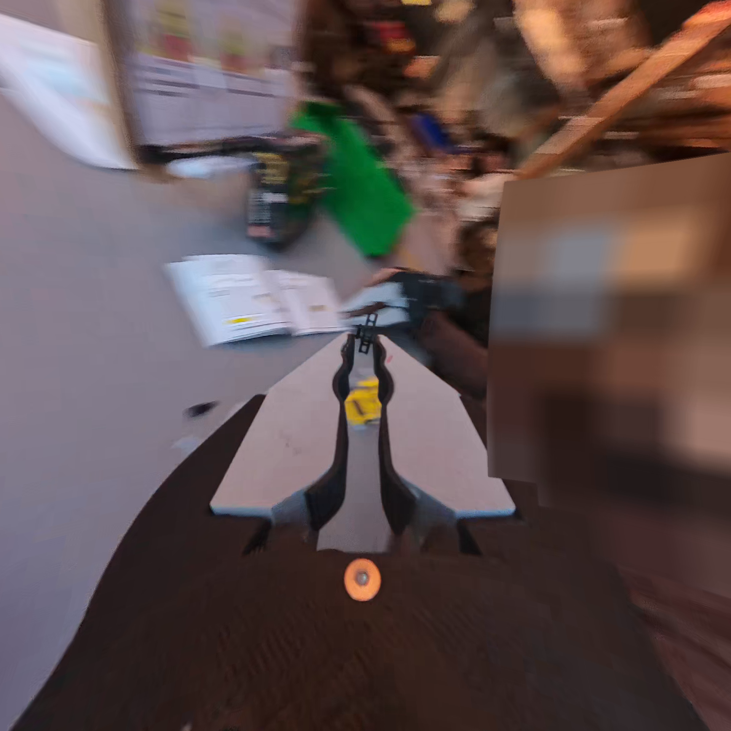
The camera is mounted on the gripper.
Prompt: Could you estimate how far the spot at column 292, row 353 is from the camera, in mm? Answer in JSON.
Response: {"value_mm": 392}

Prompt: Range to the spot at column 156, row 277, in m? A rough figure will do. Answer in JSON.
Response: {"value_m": 0.30}

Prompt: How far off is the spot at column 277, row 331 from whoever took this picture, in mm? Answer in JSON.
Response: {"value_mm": 358}

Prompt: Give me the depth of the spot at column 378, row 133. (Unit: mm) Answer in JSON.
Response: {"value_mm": 1062}

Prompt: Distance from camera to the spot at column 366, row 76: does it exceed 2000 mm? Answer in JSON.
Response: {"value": true}

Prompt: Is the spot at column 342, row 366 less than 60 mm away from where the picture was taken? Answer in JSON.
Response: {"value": false}

